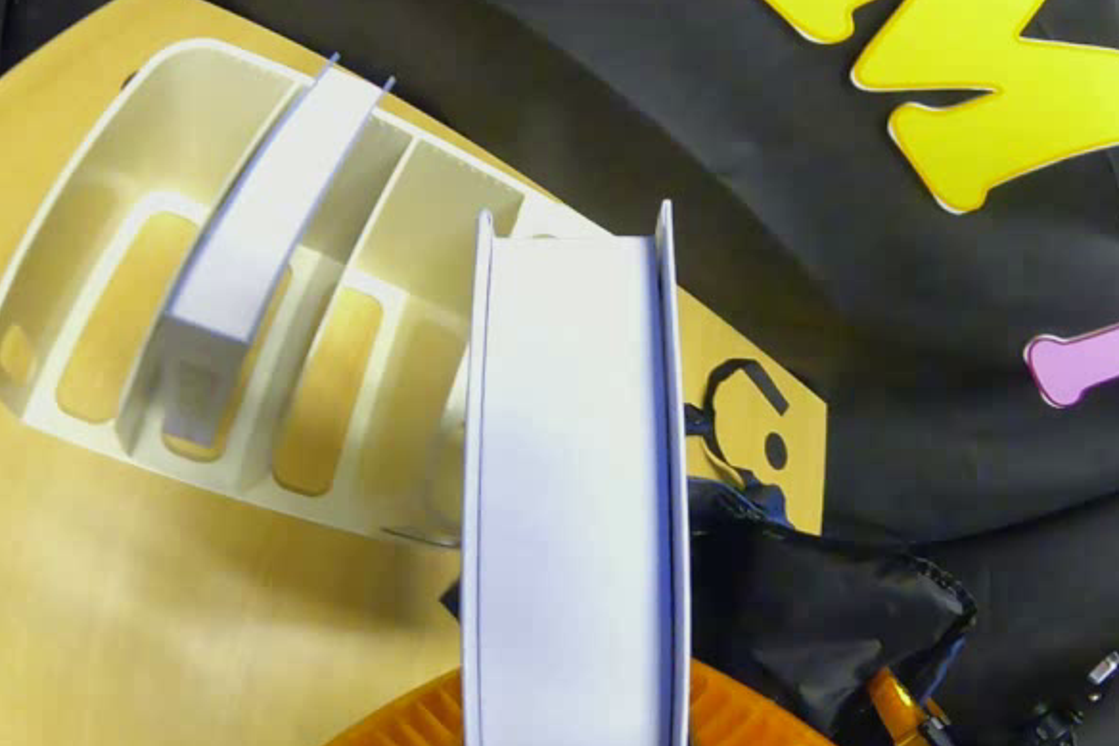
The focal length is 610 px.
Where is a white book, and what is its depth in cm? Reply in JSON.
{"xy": [573, 520], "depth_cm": 10.8}
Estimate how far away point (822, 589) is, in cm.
44.6
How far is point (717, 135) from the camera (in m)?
0.47
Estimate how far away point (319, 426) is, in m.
0.40
